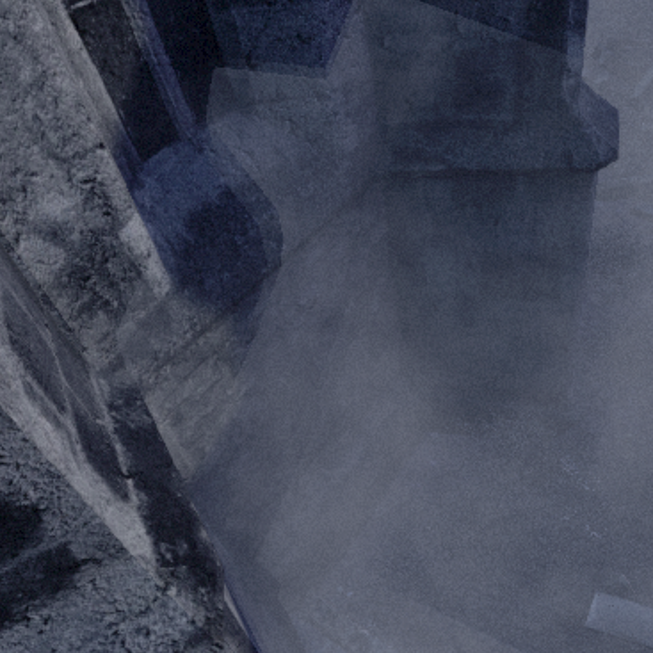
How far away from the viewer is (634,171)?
700cm

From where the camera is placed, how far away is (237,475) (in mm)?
3261

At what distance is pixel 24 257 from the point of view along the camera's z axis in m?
2.14

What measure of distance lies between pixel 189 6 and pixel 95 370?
5.94 feet

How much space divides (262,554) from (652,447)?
2888mm

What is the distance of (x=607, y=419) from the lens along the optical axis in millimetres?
4569

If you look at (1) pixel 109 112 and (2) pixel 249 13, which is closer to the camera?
(1) pixel 109 112

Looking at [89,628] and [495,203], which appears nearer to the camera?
[89,628]

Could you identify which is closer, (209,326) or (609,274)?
(209,326)

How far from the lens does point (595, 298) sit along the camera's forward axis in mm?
5748

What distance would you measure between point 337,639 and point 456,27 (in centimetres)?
360

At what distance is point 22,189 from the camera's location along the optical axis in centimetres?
208

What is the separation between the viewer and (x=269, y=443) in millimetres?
3439

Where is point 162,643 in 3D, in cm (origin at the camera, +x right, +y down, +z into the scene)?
(-44, 86, 149)

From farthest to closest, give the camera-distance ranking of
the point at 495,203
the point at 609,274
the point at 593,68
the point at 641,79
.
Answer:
the point at 593,68, the point at 641,79, the point at 609,274, the point at 495,203

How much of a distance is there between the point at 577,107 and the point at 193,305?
2.27 m

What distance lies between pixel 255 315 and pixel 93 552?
1.65 m

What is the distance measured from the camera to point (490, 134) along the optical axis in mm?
3289

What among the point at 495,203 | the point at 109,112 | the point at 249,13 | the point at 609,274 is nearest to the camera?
the point at 109,112

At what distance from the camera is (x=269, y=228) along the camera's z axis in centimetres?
301

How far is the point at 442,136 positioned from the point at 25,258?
2.32 meters

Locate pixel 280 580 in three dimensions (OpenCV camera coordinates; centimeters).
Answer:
(-31, 174, 375)

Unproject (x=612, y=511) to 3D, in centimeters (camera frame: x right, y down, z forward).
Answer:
(192, 124, 358)
